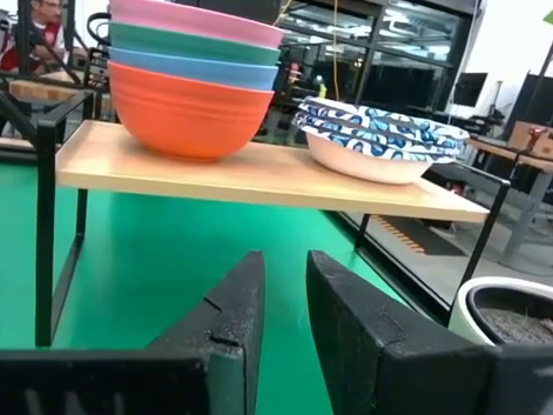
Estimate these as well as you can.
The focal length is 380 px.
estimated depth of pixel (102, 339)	31cm
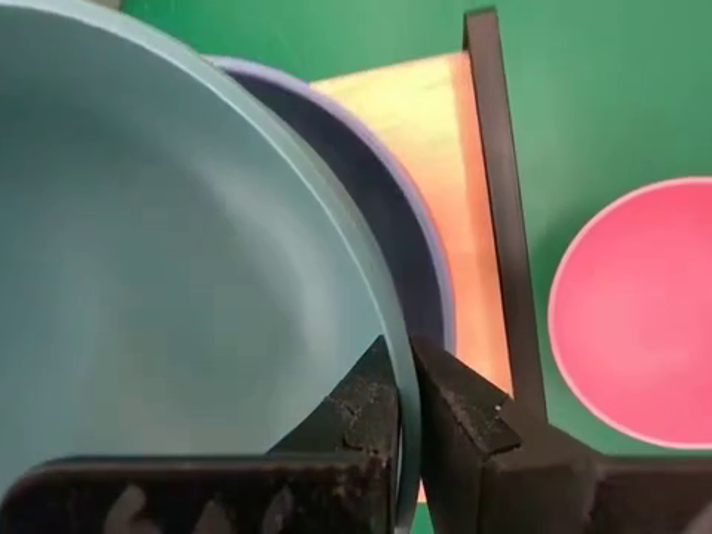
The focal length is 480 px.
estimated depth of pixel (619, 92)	32cm
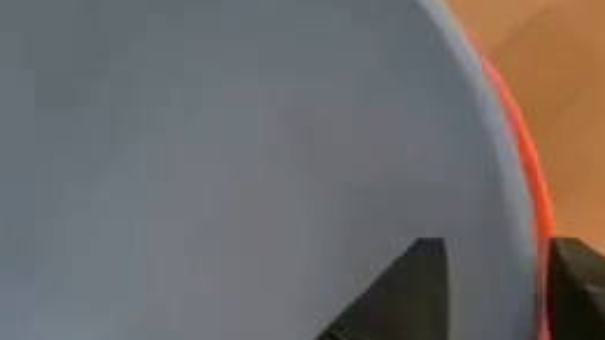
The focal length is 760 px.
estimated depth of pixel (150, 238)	20cm
